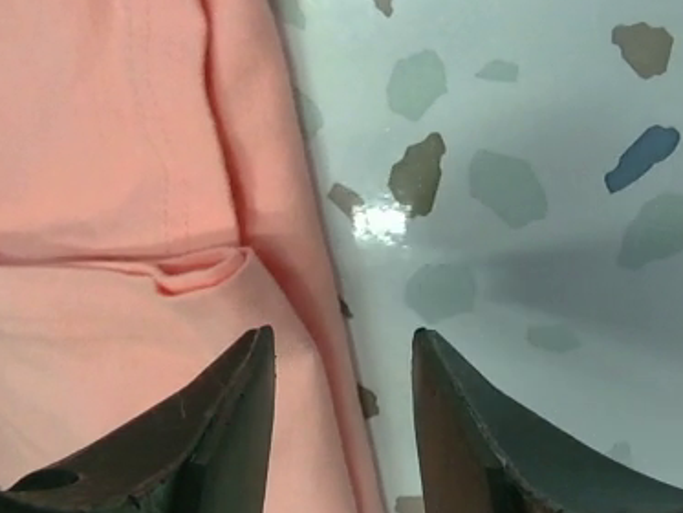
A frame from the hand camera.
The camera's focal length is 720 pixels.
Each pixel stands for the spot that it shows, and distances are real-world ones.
A straight line from pixel x=392, y=110 to pixel x=66, y=400 would be 14.9 centimeters long.
The z-distance from the camera to pixel x=594, y=502 is 6.5 centimeters.
Pixel x=65, y=321 sits 21.2 centimeters from the camera.
The estimated depth of pixel x=66, y=400 from the camera is 23.3 centimeters.
Of pixel x=277, y=240 and pixel x=216, y=365, the shallower in depth is pixel x=216, y=365.
The distance between the lens and pixel x=392, y=110 is 15.4 centimeters.
The camera is separated from pixel x=61, y=372 by 22.7 centimeters.
Pixel x=61, y=372 and pixel x=216, y=365 are 12.9 centimeters apart.
